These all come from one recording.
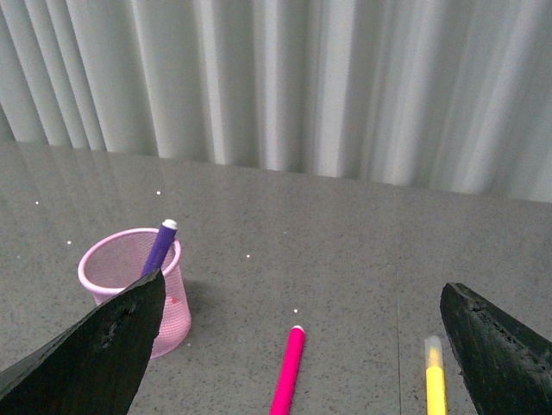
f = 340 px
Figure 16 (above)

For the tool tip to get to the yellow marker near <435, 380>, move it 13.2 centimetres to the right, 20.8 centimetres down and 10.9 centimetres forward.
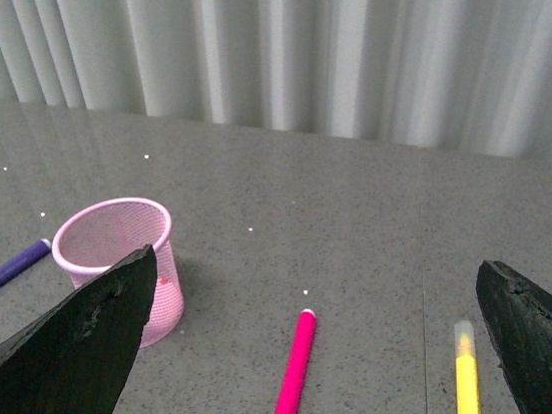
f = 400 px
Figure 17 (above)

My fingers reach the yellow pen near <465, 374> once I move 12.8 centimetres to the right, 20.9 centimetres down and 11.0 centimetres forward.
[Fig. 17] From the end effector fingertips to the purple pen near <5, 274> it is 42.0 centimetres.
